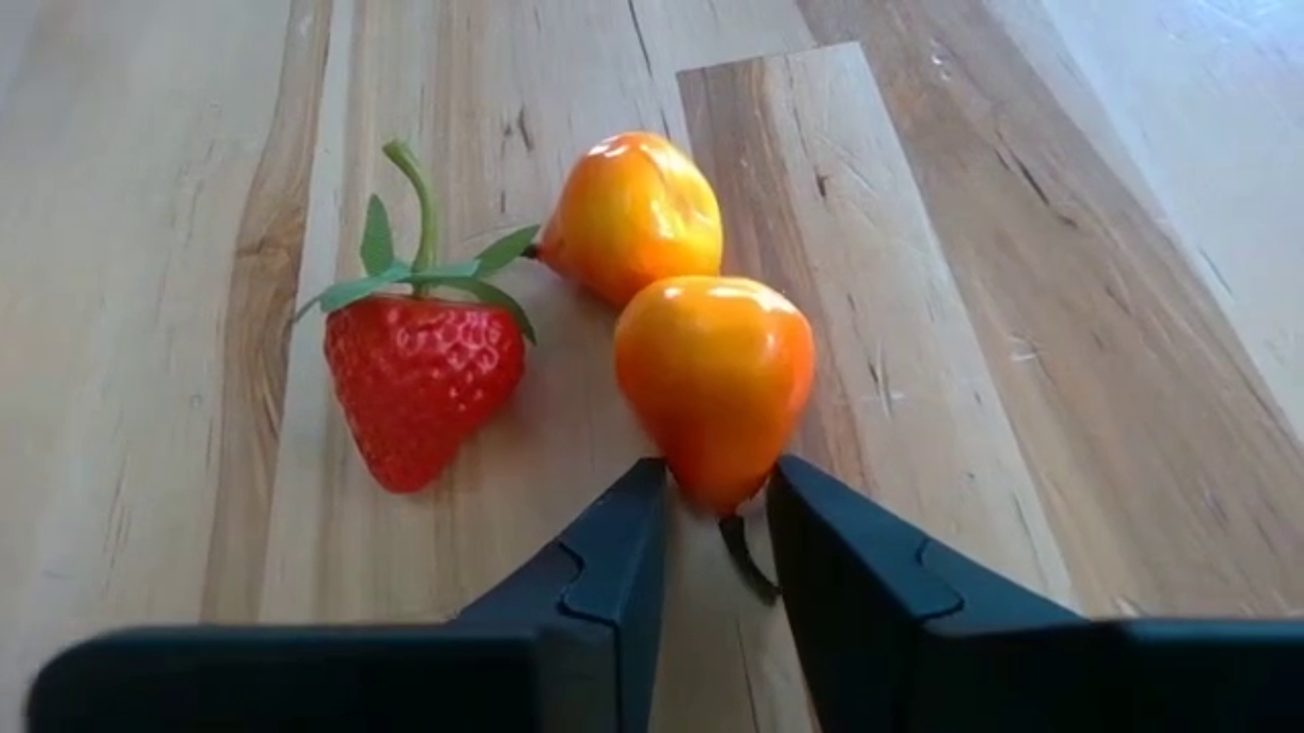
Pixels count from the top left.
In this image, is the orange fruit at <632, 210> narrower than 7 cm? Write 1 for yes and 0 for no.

1

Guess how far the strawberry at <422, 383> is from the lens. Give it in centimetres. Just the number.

10

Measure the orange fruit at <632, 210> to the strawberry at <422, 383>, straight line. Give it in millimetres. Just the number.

42

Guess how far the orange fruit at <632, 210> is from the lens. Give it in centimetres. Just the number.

11

